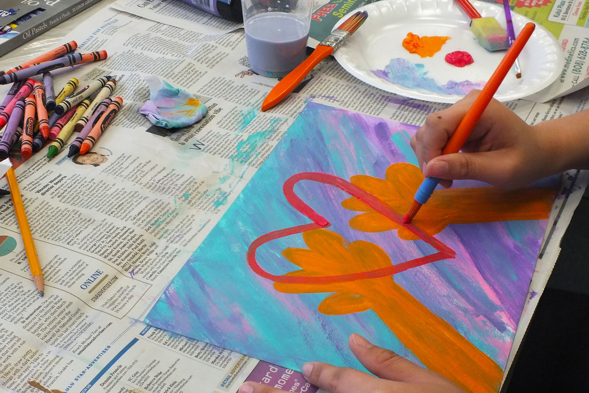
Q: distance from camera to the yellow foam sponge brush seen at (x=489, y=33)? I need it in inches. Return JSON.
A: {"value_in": 27.6}
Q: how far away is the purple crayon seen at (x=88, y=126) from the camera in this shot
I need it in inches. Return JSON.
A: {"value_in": 24.9}
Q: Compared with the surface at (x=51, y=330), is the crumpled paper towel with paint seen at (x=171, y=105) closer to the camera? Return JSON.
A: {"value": false}
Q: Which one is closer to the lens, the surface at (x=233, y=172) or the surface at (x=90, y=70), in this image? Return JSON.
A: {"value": "surface at (x=233, y=172)"}
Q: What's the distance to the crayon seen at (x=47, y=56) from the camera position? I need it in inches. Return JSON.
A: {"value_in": 27.8}
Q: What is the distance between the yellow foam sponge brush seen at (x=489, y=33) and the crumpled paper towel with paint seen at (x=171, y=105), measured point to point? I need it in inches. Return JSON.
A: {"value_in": 13.8}
